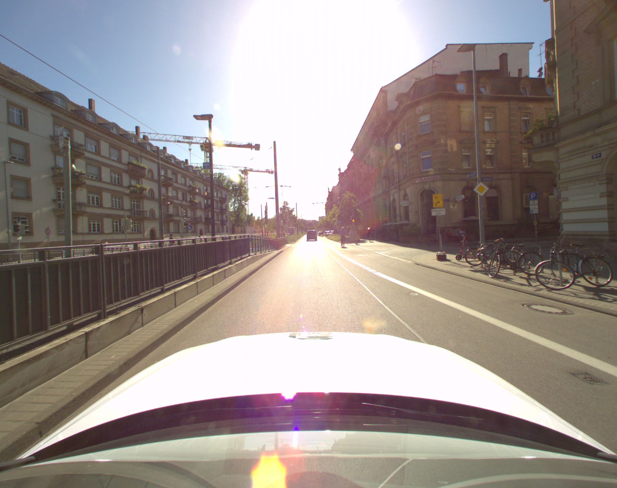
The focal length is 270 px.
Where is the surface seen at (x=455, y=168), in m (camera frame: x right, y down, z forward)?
(13.42, -6.79, 24.03)

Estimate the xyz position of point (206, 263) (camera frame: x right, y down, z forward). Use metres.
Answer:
(-2.68, 0.50, 6.99)

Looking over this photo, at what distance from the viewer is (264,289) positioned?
278 inches

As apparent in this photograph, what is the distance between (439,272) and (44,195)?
34.4 metres

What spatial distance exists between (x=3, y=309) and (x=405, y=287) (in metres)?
7.05

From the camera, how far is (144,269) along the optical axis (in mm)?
4402

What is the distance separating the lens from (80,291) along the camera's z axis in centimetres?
319

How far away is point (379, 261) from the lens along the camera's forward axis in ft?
41.6

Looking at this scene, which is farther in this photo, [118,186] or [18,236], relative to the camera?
[118,186]

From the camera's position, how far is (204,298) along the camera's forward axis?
18.7 ft

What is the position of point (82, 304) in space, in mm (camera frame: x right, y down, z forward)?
(-2677, 707, 3171)

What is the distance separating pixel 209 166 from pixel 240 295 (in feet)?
13.1

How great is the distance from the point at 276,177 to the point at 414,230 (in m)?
13.9

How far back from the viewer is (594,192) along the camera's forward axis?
31.3 ft

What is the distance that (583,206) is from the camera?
9953 mm

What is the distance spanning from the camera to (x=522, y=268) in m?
8.11

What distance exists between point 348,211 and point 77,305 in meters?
38.3

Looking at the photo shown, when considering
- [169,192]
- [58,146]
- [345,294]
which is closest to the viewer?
[58,146]

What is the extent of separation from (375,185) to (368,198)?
2652 millimetres

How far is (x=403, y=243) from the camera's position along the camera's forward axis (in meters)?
24.7

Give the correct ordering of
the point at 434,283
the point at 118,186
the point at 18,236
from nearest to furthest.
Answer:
the point at 434,283 → the point at 18,236 → the point at 118,186

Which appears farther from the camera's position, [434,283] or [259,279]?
[259,279]

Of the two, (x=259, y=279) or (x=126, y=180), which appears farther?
(x=126, y=180)
